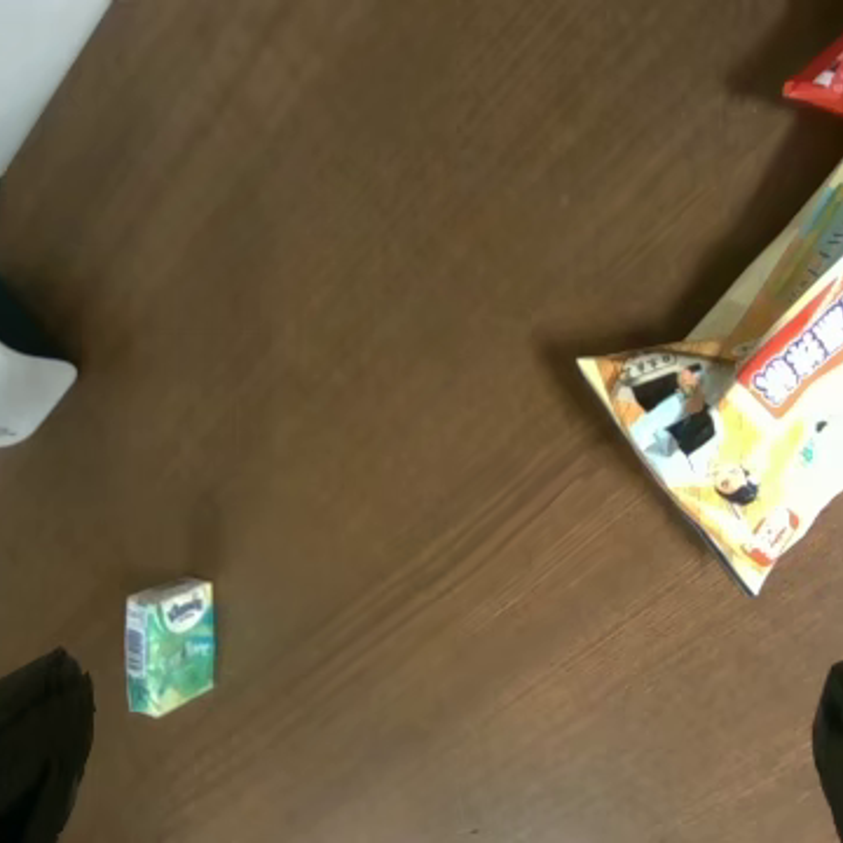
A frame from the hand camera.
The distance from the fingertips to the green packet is 43.0 centimeters.
